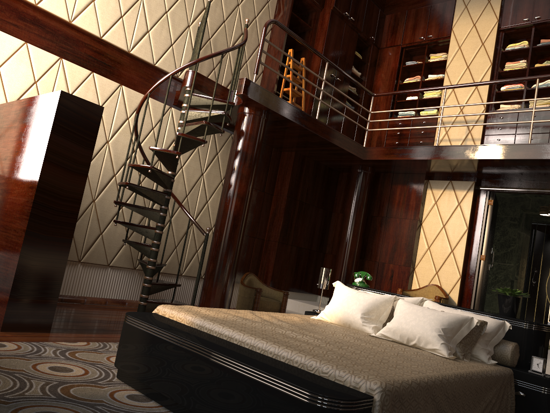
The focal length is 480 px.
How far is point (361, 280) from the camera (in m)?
4.10
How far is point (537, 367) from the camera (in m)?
2.85
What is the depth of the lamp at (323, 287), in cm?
411.4
